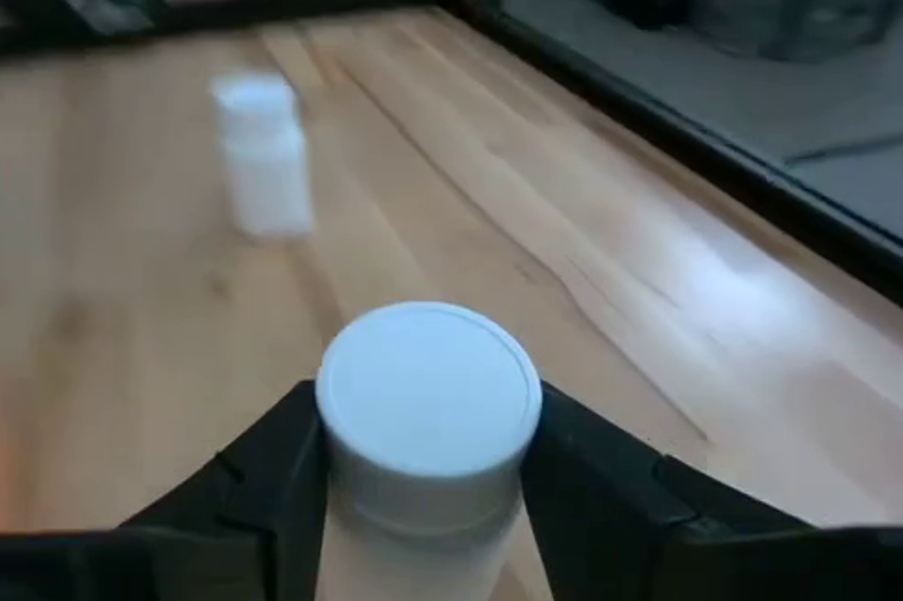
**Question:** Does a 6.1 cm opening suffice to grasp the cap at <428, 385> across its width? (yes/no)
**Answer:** yes

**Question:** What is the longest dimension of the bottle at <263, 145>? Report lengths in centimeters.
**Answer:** 7.9 cm

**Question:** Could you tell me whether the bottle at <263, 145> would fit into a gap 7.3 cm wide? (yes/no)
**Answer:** yes

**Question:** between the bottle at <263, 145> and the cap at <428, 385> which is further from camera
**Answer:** the bottle

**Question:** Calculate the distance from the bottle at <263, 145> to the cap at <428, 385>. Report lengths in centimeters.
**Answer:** 21.6 cm

